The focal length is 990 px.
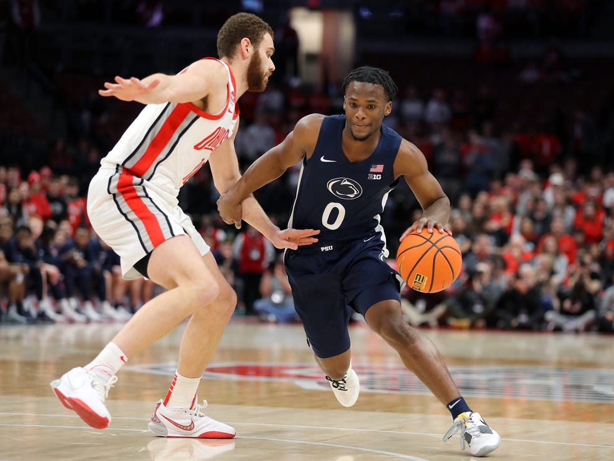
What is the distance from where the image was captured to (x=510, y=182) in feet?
59.7

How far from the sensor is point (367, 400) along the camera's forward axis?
6620 millimetres

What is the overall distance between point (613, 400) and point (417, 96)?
17.4m

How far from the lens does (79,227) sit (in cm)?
1581

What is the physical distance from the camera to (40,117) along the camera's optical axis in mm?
21638

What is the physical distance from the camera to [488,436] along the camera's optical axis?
14.9ft

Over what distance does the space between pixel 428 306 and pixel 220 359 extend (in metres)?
7.23

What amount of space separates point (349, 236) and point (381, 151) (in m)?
0.53

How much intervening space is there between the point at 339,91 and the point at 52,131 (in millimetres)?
6806

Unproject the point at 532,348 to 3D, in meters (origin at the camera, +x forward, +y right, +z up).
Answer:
(11.75, 2.68, -1.40)

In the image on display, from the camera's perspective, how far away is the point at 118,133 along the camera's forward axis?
22.1 meters

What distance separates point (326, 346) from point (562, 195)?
485 inches

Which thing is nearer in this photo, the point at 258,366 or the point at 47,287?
the point at 258,366

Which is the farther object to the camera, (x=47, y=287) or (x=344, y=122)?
(x=47, y=287)

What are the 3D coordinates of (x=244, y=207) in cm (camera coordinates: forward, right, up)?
(552, -35, 13)

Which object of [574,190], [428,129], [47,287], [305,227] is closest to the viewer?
[305,227]

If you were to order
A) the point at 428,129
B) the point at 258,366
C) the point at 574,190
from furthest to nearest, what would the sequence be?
the point at 428,129 > the point at 574,190 > the point at 258,366

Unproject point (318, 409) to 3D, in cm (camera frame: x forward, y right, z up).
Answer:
(611, 7, -110)

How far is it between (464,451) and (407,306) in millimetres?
11255

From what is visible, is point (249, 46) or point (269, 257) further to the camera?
point (269, 257)

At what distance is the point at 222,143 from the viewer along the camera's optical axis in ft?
17.4

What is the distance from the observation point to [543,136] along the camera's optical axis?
21234 mm

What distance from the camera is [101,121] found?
21.6m
